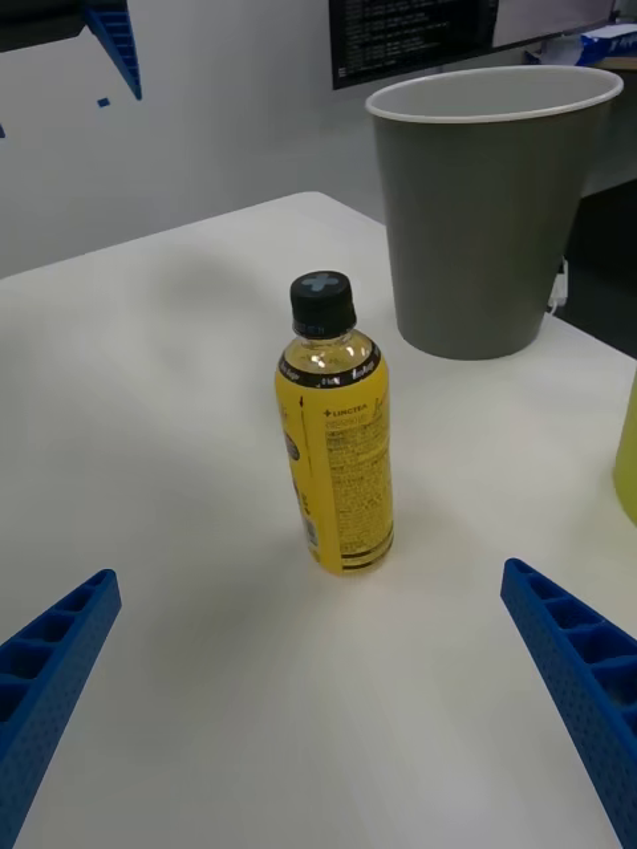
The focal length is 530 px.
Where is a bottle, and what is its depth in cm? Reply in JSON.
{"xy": [332, 395], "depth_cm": 26.1}
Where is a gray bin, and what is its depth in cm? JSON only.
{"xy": [481, 199], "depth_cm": 41.7}
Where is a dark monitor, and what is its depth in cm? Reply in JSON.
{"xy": [361, 40], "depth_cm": 137.2}
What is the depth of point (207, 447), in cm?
48.1
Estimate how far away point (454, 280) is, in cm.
47.8
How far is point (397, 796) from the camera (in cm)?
26.3
